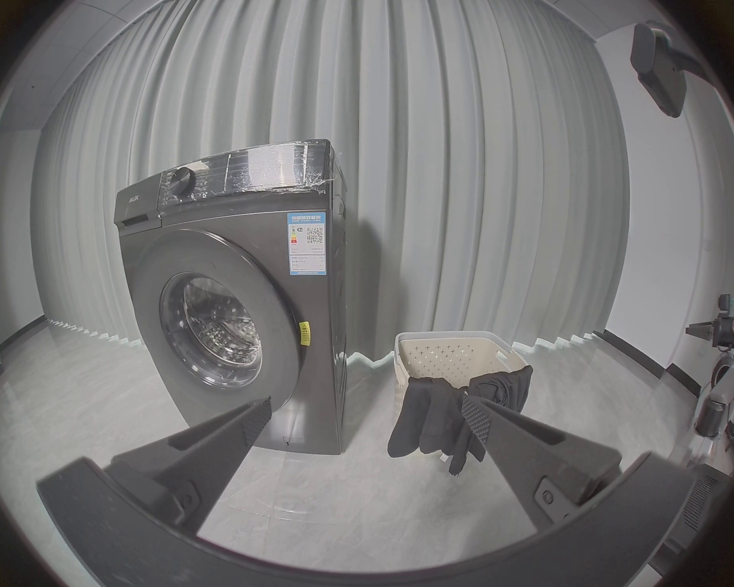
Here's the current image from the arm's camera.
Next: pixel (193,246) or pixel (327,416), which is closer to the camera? Pixel (193,246).
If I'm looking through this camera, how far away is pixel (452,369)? 71.9 cm.
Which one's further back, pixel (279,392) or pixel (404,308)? Pixel (404,308).
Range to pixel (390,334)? 102.9 cm.
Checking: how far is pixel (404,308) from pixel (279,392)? 75.0 cm.
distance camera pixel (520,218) 89.6 cm.
